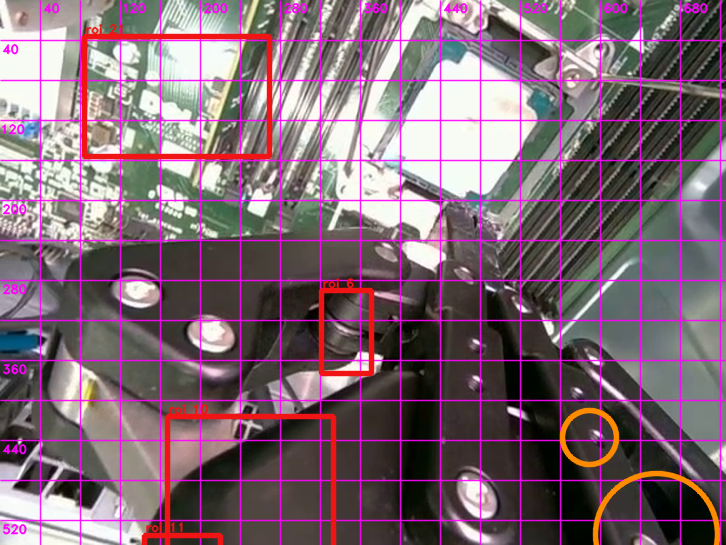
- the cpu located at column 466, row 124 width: 42 millimetres.
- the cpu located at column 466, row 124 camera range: 191 millimetres.
